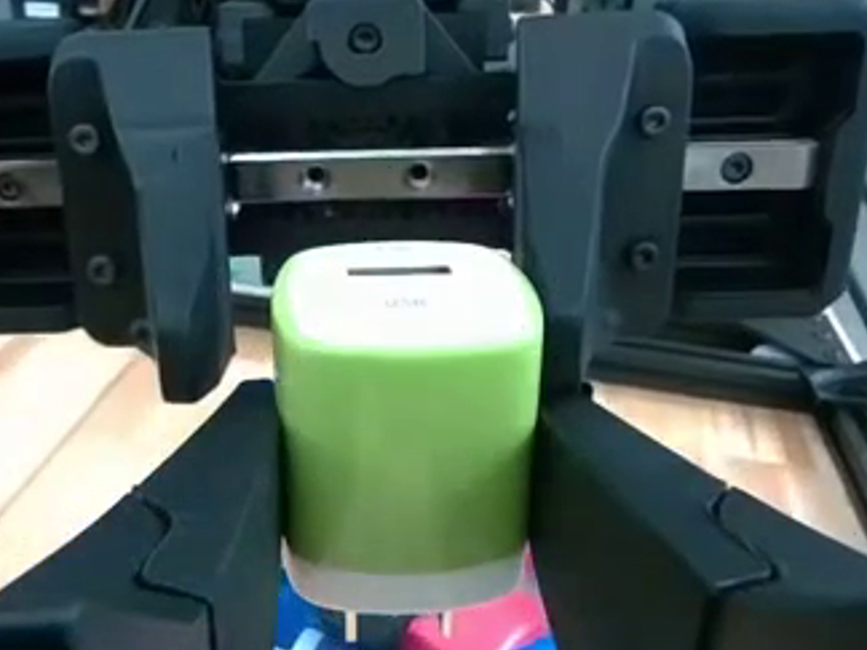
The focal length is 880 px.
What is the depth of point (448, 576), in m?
0.10
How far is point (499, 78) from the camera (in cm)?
16.3
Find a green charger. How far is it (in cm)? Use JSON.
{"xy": [405, 316], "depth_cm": 9.4}
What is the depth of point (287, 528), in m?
0.10
